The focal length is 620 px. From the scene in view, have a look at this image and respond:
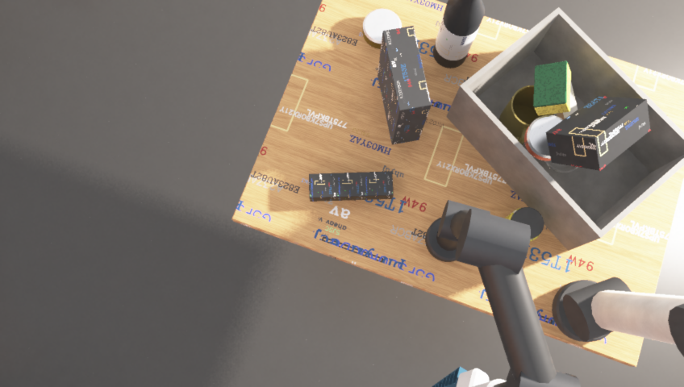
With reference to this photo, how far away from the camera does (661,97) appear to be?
1359 mm

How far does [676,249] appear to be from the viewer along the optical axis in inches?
79.93

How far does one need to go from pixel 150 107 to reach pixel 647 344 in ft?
5.948

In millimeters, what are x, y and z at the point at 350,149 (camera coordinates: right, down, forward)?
(18, -95, 1339)

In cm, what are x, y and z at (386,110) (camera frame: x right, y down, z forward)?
(9.5, -17.6, 132.4)

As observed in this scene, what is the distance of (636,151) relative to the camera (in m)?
1.311

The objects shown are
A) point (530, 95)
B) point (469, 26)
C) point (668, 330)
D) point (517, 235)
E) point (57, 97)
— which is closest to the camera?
point (517, 235)

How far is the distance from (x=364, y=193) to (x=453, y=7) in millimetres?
402

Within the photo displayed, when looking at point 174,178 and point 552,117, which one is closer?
point 552,117

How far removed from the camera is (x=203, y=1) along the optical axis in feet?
7.376

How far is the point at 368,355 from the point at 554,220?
3.023 ft

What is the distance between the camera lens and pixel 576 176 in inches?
51.87

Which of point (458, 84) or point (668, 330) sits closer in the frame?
point (668, 330)

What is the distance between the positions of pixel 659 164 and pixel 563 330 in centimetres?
39.6

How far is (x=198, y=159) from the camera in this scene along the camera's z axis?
6.935ft

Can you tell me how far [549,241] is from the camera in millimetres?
1290

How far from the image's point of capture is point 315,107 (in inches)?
53.59
